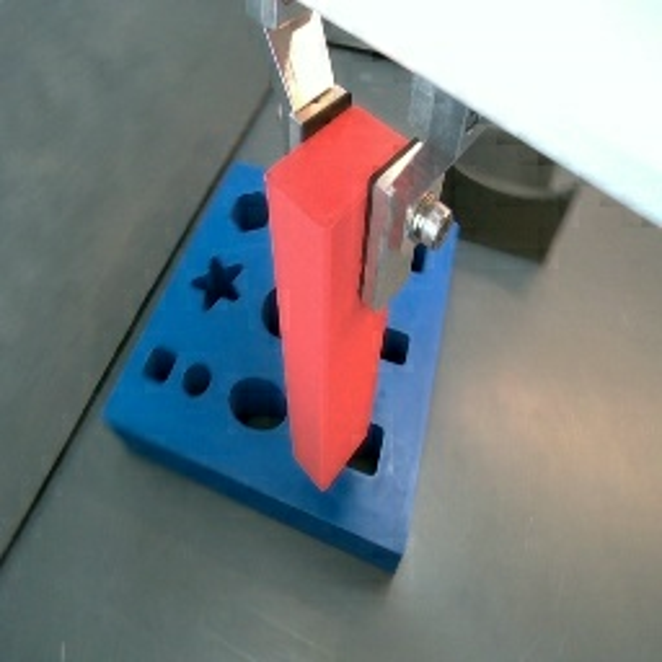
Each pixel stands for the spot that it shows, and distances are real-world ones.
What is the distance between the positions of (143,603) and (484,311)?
0.342 metres

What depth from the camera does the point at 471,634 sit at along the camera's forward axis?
275mm

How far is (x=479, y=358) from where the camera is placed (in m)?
0.367

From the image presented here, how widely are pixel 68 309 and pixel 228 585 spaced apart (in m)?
0.224

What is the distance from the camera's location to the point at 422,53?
0.078m

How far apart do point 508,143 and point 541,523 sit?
0.993 ft

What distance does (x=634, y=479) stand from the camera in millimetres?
316

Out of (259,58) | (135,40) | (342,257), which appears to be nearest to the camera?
(342,257)

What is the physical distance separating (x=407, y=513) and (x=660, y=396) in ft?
0.829

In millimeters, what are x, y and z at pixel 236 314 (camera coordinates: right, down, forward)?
(-71, -12, 335)

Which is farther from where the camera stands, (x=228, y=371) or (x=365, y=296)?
(x=228, y=371)

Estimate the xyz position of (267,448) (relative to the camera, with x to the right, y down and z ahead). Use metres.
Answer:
(-0.039, 0.060, 0.284)

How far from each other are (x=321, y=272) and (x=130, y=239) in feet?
1.094

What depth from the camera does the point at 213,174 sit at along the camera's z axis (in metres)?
0.482

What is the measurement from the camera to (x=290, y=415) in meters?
0.210

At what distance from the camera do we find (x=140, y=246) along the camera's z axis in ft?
1.324

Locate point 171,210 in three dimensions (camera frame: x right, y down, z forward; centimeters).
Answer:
(-16.3, -9.9, 43.4)

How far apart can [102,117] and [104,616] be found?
321mm

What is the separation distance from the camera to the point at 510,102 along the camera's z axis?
7.1 centimetres

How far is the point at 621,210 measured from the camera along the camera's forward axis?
438 millimetres

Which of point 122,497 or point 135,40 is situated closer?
point 122,497

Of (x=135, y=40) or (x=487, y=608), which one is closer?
(x=487, y=608)

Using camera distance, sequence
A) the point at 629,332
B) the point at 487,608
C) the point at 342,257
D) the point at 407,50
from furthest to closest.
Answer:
the point at 629,332
the point at 487,608
the point at 342,257
the point at 407,50
